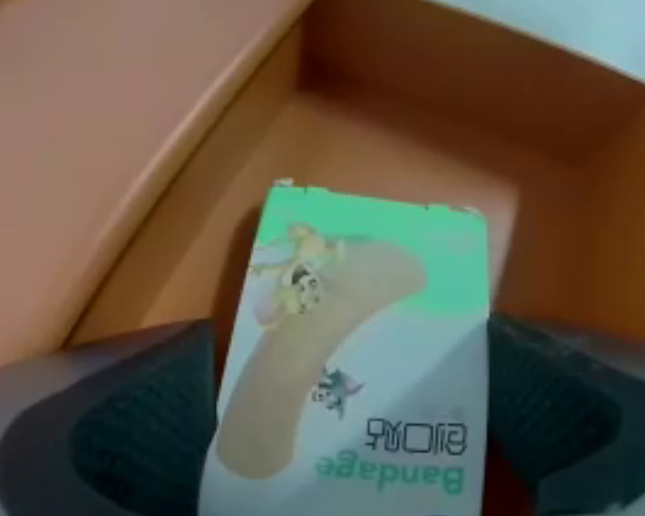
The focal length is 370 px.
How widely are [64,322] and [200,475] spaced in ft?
0.162

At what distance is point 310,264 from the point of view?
0.102m

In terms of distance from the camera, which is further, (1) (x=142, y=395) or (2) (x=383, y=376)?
(2) (x=383, y=376)

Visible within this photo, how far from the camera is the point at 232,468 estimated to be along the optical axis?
91 millimetres

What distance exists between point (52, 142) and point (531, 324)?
0.430 ft

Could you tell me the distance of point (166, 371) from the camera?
7.6 cm

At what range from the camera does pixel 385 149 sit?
145 millimetres

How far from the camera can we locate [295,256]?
0.336 ft

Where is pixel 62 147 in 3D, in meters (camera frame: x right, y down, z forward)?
(-0.071, -0.025, 0.086)

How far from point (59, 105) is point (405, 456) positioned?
0.131 metres

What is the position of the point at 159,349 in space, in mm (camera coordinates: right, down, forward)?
(-35, 21, 80)

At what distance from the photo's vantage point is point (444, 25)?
0.114 meters

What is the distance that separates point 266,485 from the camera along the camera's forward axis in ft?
0.285

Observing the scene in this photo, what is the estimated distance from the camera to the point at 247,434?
0.303 ft

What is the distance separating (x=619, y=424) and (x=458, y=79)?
5.18 inches

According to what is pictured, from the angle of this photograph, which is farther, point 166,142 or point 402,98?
point 402,98

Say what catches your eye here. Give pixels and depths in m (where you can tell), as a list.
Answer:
- open lid [35, 135]: 0.087 m
- package [359, 327]: 0.097 m
- container [643, 217]
